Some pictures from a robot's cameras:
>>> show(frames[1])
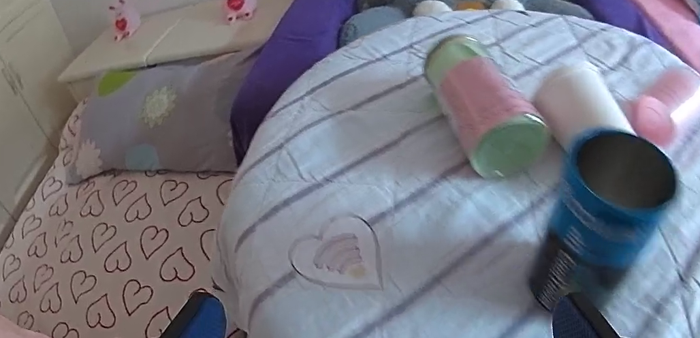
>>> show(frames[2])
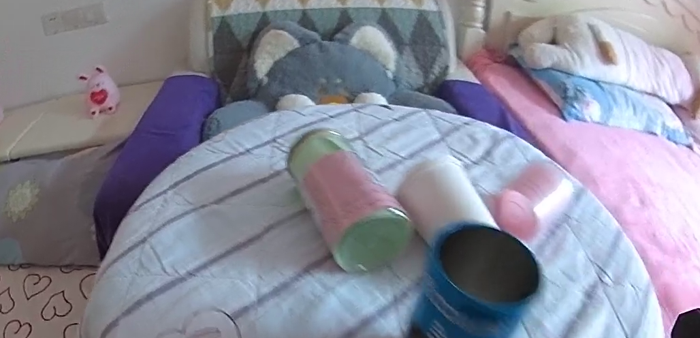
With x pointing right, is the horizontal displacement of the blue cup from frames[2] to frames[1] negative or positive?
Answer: positive
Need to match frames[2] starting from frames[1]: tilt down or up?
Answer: up
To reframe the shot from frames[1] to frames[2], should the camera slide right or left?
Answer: right
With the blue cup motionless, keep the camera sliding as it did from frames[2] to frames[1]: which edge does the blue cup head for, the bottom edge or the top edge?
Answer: the top edge
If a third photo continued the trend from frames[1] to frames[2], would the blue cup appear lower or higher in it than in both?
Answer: lower
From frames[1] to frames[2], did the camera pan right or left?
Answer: right
